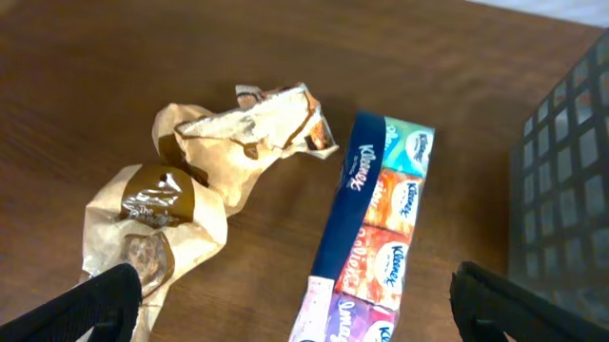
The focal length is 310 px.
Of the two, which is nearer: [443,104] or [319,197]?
[319,197]

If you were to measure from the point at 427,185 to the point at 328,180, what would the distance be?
0.10 m

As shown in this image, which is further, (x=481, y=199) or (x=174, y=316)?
(x=481, y=199)

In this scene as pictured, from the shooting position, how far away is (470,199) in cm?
31.5

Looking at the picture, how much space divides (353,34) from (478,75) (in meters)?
0.17

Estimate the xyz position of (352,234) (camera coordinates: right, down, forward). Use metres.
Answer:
(0.036, 0.047, 0.233)

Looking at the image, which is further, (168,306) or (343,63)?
(343,63)

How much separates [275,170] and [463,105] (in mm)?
238

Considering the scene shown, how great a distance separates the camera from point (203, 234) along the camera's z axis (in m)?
0.25

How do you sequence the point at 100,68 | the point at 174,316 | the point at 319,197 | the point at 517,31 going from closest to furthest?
the point at 174,316 → the point at 319,197 → the point at 100,68 → the point at 517,31

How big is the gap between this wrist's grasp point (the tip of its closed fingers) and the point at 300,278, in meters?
0.19

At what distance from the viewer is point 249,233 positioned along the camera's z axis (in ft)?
0.96

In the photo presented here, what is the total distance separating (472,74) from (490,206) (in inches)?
6.99

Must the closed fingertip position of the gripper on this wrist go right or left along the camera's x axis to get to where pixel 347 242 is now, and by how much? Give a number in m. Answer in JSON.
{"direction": "right", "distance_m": 0.033}

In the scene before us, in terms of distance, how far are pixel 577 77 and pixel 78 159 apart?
45.9cm

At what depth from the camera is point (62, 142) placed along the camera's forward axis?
1.092ft

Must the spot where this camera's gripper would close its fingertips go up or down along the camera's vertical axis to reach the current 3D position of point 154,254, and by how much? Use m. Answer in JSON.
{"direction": "down", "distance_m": 0.029}

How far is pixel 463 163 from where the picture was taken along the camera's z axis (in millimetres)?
333

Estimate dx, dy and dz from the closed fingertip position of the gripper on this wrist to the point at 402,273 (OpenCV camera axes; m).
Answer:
(0.072, 0.040, 0.127)

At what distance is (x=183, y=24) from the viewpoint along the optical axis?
41.6cm

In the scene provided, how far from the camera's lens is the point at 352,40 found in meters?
0.41

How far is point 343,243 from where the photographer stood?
230mm

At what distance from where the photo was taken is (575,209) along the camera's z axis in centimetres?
19.9

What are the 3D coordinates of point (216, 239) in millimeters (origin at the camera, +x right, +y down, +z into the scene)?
(-71, 54, 246)

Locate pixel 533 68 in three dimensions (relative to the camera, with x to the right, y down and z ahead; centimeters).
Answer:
(29.5, -13.3, 39.5)

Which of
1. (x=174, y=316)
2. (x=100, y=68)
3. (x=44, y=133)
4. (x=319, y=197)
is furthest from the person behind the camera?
(x=100, y=68)

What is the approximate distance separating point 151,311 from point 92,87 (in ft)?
0.90
